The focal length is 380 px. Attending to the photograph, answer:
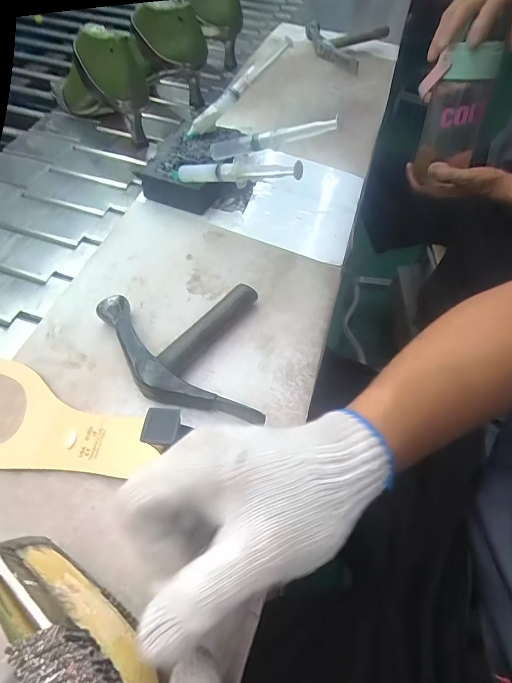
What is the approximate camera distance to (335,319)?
118.2 centimetres

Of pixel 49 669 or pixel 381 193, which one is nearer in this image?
pixel 49 669

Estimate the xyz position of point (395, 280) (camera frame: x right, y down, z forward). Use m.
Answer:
(0.458, -0.200, 1.236)

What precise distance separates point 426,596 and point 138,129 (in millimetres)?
690

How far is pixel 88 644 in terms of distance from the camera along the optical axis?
16.4cm

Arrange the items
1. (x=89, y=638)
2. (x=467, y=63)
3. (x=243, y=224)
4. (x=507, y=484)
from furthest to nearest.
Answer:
(x=467, y=63)
(x=243, y=224)
(x=507, y=484)
(x=89, y=638)

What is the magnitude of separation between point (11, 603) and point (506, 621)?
0.990 feet

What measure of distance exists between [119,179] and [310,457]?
523 mm

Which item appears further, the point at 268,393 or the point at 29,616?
the point at 268,393

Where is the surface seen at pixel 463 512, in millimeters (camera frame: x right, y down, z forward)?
(172, 141, 313)

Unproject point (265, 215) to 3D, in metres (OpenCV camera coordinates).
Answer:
(0.011, -0.145, 0.437)

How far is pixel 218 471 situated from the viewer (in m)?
0.188

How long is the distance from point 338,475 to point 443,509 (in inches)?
7.56

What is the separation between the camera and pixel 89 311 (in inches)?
13.75

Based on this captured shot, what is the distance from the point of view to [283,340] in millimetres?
343

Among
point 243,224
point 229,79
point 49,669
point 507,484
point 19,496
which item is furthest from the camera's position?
point 229,79

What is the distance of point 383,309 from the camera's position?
3.906 feet

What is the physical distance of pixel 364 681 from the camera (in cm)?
40.7

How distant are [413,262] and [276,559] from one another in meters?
1.127

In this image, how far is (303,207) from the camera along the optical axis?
446 mm

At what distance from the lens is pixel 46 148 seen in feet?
1.926

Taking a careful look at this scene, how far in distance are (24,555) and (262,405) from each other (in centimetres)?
17.9

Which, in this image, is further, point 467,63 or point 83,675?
point 467,63
